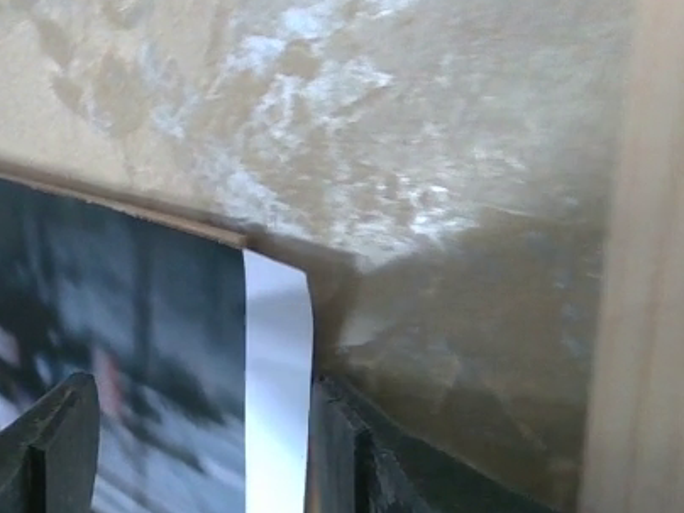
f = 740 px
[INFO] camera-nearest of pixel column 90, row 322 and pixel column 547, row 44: Pixel column 547, row 44
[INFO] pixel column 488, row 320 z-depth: 5.0in
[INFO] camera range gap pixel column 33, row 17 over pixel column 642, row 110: 2.6in
